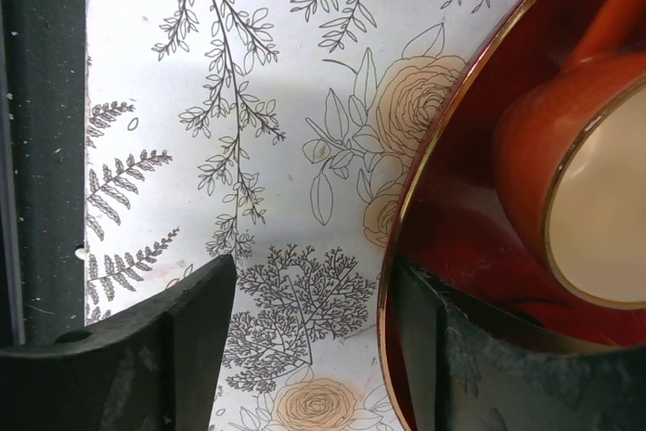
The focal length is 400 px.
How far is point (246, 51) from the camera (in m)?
0.13
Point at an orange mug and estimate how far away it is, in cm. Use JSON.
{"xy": [598, 138], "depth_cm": 8.6}
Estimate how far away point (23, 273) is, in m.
0.15
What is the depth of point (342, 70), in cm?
13.2
